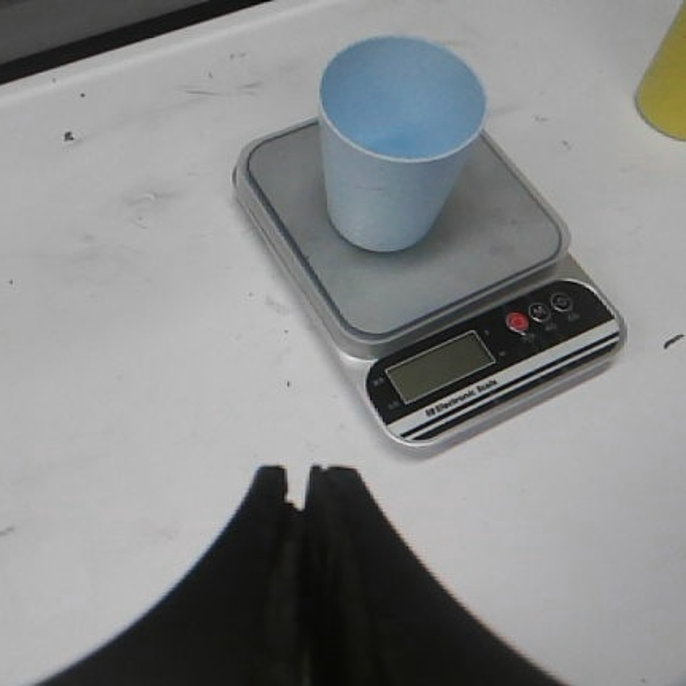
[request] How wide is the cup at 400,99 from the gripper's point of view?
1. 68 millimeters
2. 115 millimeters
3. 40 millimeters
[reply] 1
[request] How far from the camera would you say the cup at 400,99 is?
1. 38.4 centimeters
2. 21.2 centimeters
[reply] 1
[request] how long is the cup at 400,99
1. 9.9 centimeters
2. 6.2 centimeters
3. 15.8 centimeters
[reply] 1
